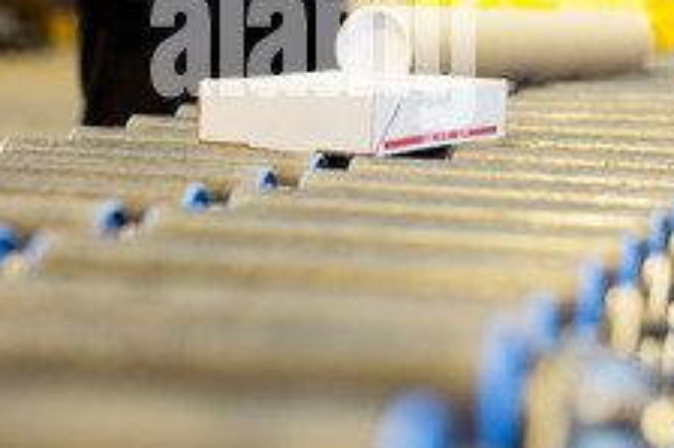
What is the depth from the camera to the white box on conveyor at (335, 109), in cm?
126.6
